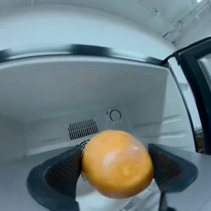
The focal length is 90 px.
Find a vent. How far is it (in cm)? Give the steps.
Position in the image: (82, 128)
Endpoints: (68, 132), (96, 125)
Apparent span = sqrt((96 - 68)**2 + (132 - 125)**2) = 29 px
Real span ~ 8.7 cm
Depth = focal length * real span / apparent span = 90 * 8.7 / 29 = 27.0 cm
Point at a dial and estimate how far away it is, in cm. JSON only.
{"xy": [113, 115], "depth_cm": 32.6}
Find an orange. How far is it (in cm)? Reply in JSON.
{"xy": [118, 159], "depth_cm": 6.2}
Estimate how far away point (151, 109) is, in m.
0.249
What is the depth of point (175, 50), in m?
2.277
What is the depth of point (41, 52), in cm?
7.5
